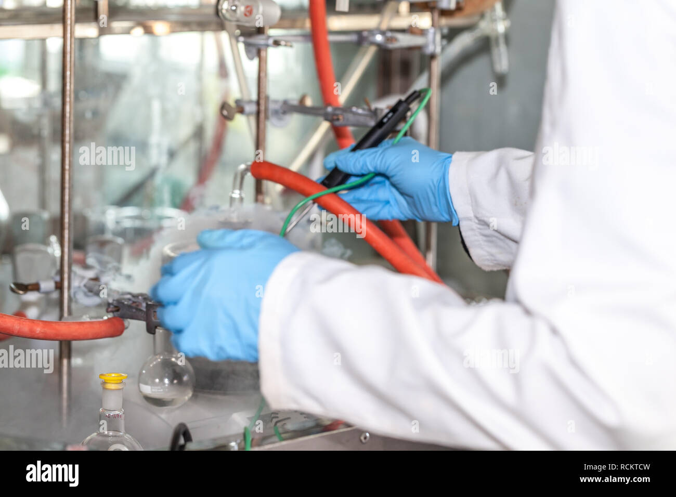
I'd like to know the width of the green wire located at (298, 207). -> The green wire located at (298, 207) has a width of 0.4 cm.
Give your best guess for how wide the red rubber tubing located at (344, 208) is. -> From the image, the width of the red rubber tubing located at (344, 208) is estimated at 1.6 cm.
Along the viewing direction, how far away is the green wire located at (298, 207)? -> By my estimate, the green wire located at (298, 207) is 102.3 cm from the camera.
The metal clamp holder located at (297, 107) or the red rubber tubing located at (344, 208), which one's closer? -> In this photo, of the red rubber tubing located at (344, 208) and the metal clamp holder located at (297, 107), the one closer to the camera is the red rubber tubing.
For this image, determine the depth of the metal support rod located at (434, 130). -> Along the camera's viewing axis, the metal support rod located at (434, 130) is 148.0 cm out.
Do you think the metal clamp located at (359, 38) or the lab coat sleeve located at (428, 364) is closer to the camera? -> When the metal clamp located at (359, 38) and the lab coat sleeve located at (428, 364) are compared by distance to the camera, the closer is the lab coat sleeve.
